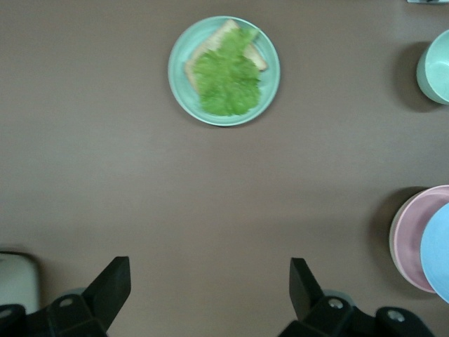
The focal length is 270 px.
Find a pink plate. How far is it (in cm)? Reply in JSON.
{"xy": [410, 220], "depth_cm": 48.3}
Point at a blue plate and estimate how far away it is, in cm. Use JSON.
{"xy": [193, 36], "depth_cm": 49.9}
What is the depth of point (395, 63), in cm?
51.8
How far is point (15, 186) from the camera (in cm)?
51.2
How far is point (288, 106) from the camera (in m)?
0.516
